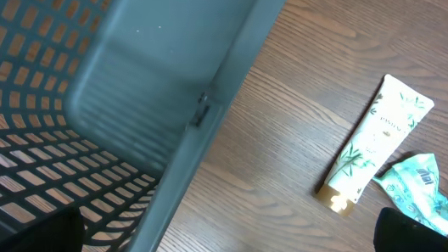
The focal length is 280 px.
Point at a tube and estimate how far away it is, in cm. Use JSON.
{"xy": [400, 107], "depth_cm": 39.0}
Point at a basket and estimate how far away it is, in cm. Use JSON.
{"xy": [103, 56], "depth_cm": 46.3}
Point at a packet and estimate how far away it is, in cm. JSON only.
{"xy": [409, 182], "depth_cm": 37.6}
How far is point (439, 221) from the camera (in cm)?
36.1
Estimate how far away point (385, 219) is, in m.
0.09
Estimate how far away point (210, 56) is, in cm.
44.2
